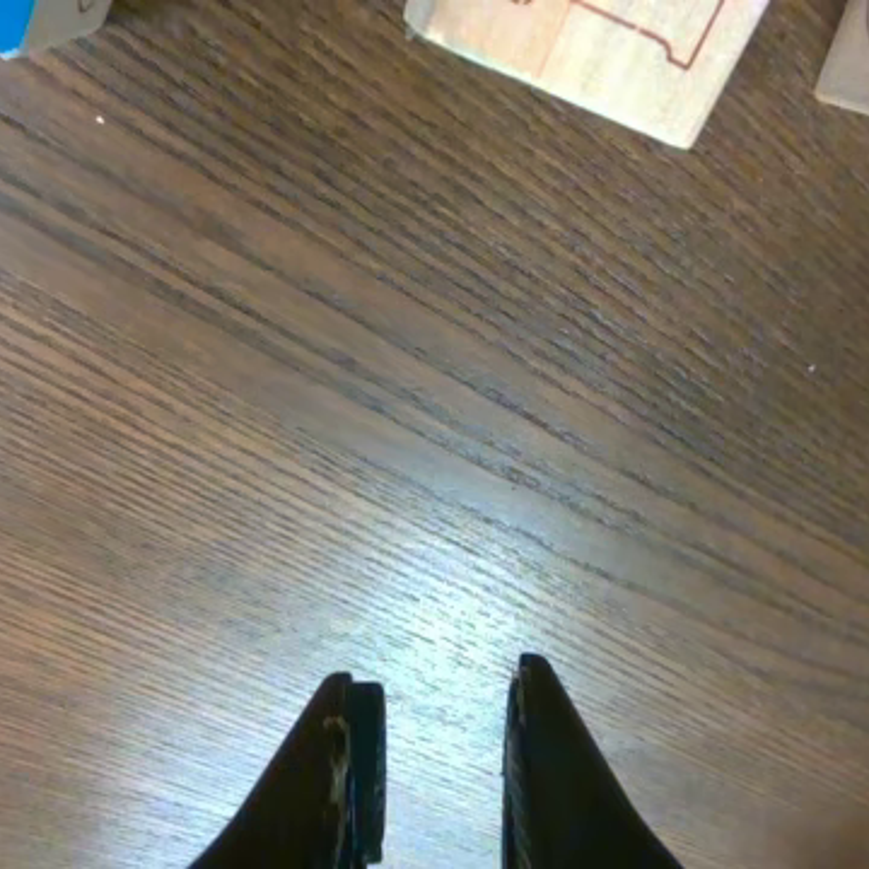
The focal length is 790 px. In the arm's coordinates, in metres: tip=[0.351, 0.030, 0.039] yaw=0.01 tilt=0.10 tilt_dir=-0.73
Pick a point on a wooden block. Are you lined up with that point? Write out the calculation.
Wooden block: at (633, 59)
Spot straight below the gripper: (392, 487)
Offset right in the image: about 0.023 m
Offset up in the image: about 0.071 m
Image right, in the arm's axes = (cos(yaw), sin(yaw)) = (cos(0.01), sin(0.01)) = (1.000, 0.010)
Image up, in the arm's axes = (-sin(yaw), cos(yaw)) = (-0.010, 1.000)
Move = offset right * image right + offset up * image up = 0.023 * (1.000, 0.010) + 0.071 * (-0.010, 1.000) = (0.022, 0.071) m
New position = tip + move = (0.351, 0.030) + (0.022, 0.071) = (0.373, 0.101) m
Distance to move = sqrt(0.022^2 + 0.071^2) = 0.074 m
Lined up (within 0.02 m)? 0.074 >= 0.02, so no
